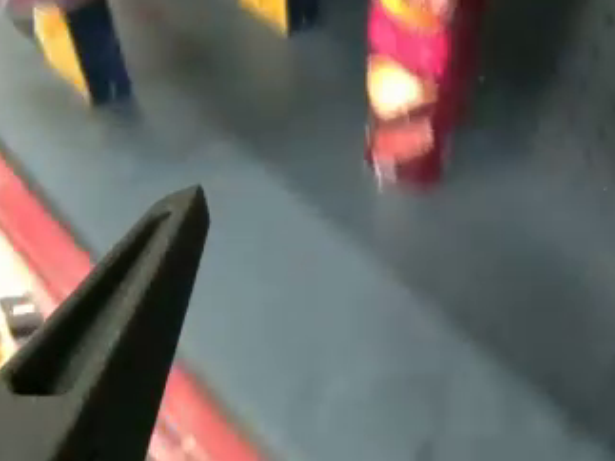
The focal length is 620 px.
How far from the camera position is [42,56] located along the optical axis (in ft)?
1.770

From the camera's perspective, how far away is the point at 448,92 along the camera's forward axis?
1.239 feet

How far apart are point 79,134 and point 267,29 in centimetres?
18.7

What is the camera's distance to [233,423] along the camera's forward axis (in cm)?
36.8

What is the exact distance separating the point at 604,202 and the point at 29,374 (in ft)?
1.437

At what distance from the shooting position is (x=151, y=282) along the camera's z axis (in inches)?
3.97

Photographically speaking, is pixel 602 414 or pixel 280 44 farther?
pixel 280 44

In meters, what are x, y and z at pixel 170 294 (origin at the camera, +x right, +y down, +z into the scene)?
(-0.022, 0.011, 0.108)

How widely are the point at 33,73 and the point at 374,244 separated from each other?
12.05 inches

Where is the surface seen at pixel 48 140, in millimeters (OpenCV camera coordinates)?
(-184, -66, 484)

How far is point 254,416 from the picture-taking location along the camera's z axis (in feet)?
1.205

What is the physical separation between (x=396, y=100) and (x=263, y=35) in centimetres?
21.7

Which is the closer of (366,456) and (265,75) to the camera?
(366,456)

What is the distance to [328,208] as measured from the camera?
452mm

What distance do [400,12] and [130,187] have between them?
22.7 cm

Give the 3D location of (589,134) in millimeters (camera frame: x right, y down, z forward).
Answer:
(201, -69, 420)

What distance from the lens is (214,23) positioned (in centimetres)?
56.9

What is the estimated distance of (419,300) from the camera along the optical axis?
16.07 inches

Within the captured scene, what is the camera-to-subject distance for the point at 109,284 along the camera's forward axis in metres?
0.101

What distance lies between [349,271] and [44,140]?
0.243 m

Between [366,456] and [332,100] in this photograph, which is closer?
[366,456]
